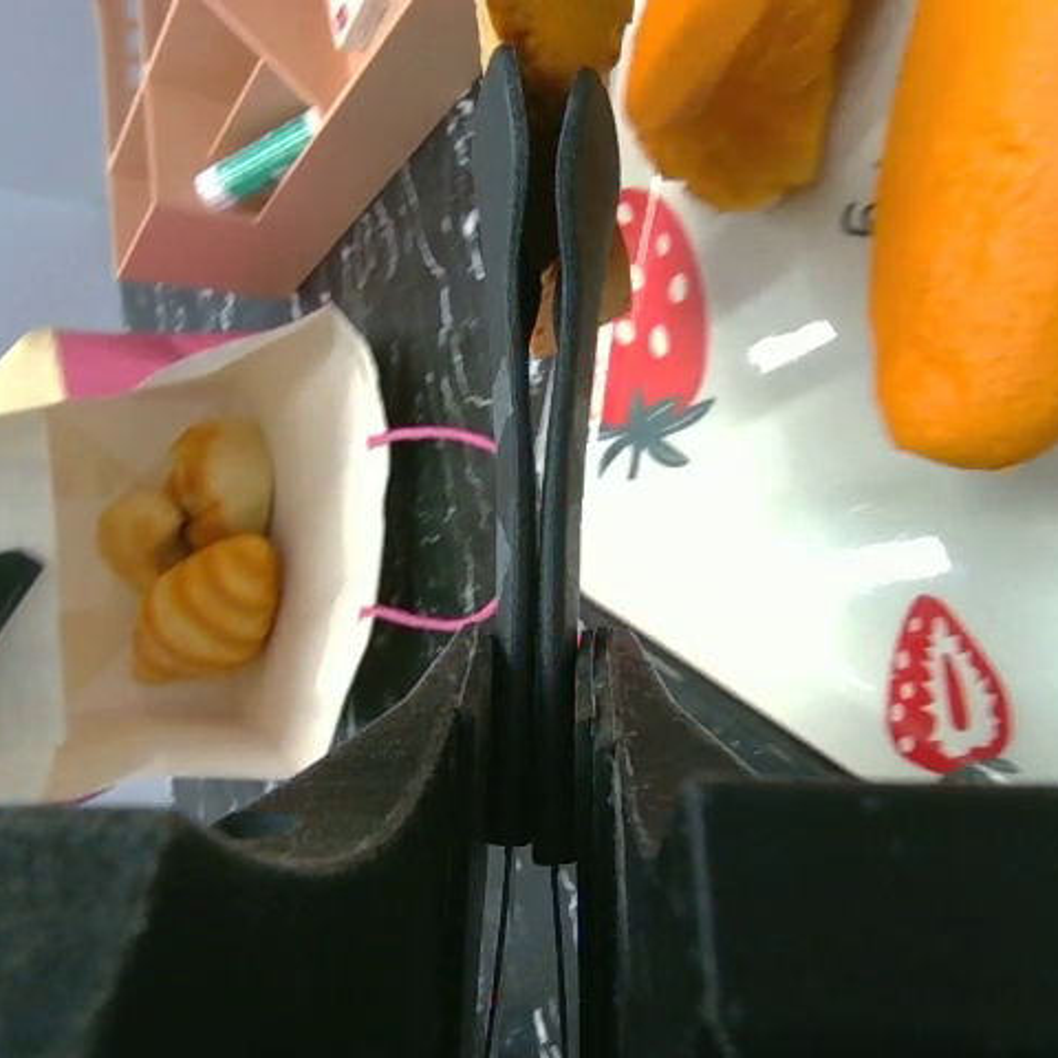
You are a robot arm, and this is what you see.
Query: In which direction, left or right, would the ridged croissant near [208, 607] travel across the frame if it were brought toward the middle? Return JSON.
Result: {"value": "right"}
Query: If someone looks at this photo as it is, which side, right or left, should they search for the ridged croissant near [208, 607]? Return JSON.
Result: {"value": "left"}
